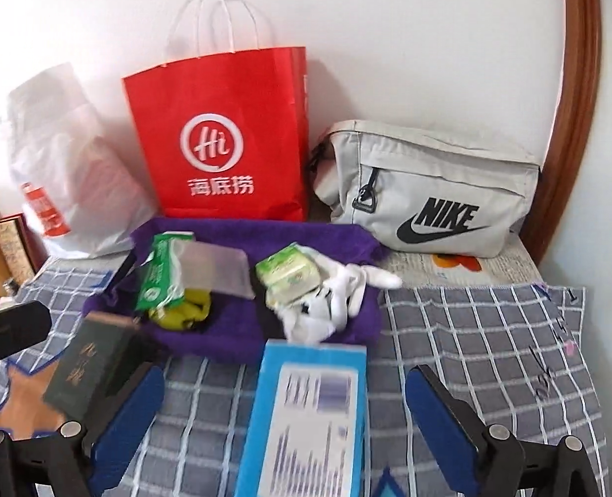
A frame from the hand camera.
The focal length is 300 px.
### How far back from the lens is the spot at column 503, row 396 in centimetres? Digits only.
25.4

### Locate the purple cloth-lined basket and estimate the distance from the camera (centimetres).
column 329, row 335, 28.1cm

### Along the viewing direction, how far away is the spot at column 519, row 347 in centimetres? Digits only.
30.5

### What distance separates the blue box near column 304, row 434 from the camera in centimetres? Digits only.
19.3

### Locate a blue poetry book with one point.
no blue poetry book in view

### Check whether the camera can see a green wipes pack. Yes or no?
yes

